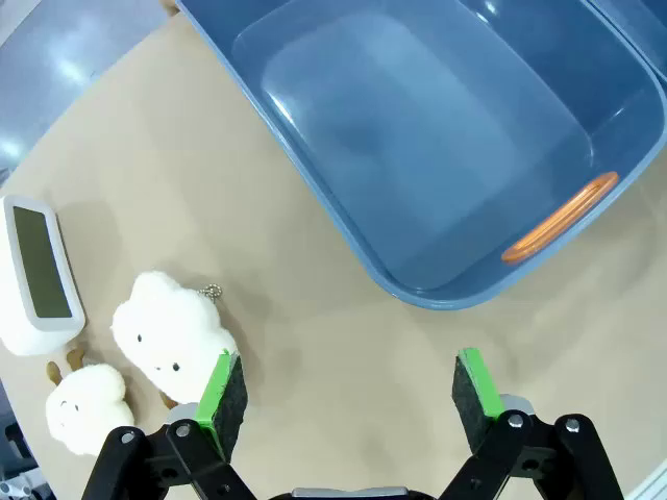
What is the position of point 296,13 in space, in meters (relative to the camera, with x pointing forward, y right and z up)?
(0.274, -0.031, 0.206)

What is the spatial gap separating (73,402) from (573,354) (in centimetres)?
36.7

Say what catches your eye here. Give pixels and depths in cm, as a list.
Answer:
- white digital clock [41,275]: 24.3 cm
- blue basket [417,136]: 24.8 cm

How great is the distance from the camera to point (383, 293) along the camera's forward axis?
0.804 feet

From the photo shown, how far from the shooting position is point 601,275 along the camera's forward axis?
0.223 meters

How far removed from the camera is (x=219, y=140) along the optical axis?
0.278 metres

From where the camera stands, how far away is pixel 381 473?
23.0 cm

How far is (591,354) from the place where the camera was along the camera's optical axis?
0.217m

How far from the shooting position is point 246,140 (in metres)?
0.274

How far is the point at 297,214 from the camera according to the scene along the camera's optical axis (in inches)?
10.25

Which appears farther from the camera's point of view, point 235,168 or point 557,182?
point 235,168

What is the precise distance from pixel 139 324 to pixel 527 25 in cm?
33.8

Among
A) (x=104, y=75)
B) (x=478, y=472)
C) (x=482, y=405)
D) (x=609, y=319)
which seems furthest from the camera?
(x=104, y=75)

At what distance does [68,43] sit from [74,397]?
220.0 cm

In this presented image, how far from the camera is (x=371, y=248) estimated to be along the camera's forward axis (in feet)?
0.786

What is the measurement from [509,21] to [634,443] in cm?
33.9

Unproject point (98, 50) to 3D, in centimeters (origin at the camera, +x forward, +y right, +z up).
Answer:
(141.6, -116.3, 101.7)
